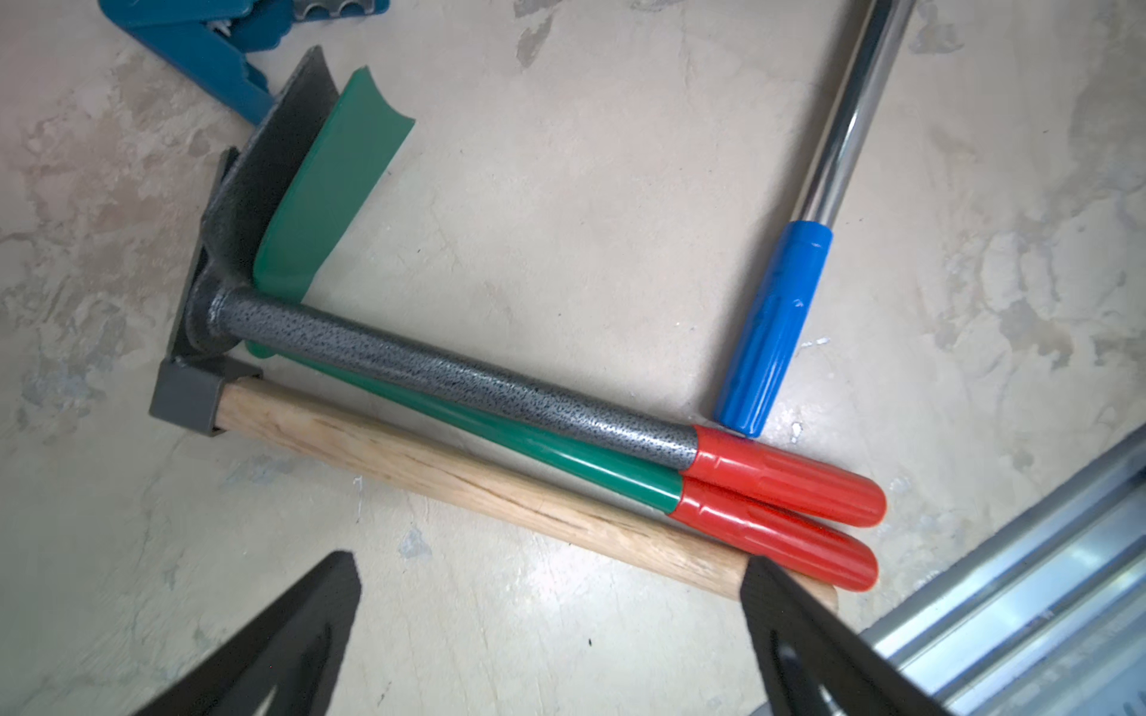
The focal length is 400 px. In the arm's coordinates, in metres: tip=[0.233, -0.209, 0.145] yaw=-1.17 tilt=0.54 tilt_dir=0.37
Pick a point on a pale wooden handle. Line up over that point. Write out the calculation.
Pale wooden handle: at (264, 411)
Going straight down, the gripper lands at: (552, 470)
Offset right in the picture ≈ -0.141 m
Offset up in the picture ≈ 0.029 m
Picture right, in the arm's axes = (cos(yaw), sin(yaw)) = (cos(-1.17), sin(-1.17)) = (0.390, -0.921)
Picture up, in the arm's axes = (-sin(yaw), cos(yaw)) = (0.921, 0.390)
Move = offset right × picture right + offset up × picture up = -0.141 × (0.390, -0.921) + 0.029 × (0.921, 0.390) = (-0.028, 0.141) m
Target = tip + move = (0.233, -0.209) + (-0.028, 0.141) = (0.205, -0.068) m
Distance to move = √((-0.028)² + 0.141²) = 0.144 m
Lined up to begin with (within 0.02 m)? 0.144 ≥ 0.02, so no
